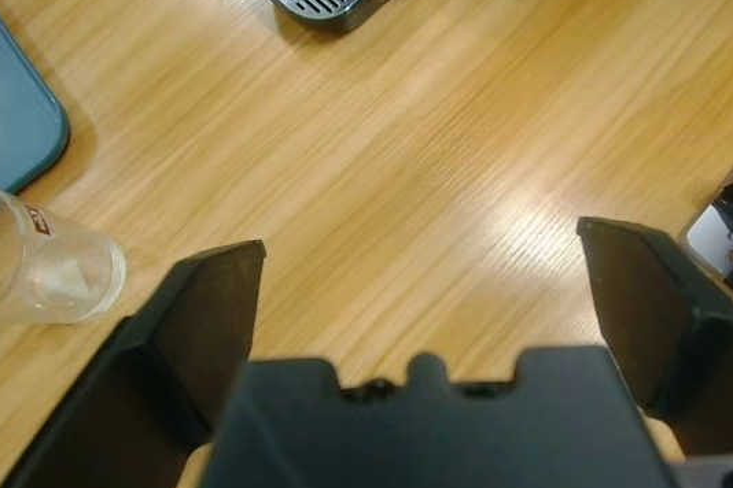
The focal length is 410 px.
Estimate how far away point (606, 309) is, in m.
0.104
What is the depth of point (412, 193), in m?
0.296
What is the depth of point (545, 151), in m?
0.304
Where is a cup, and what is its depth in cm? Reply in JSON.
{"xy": [39, 269], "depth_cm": 20.9}
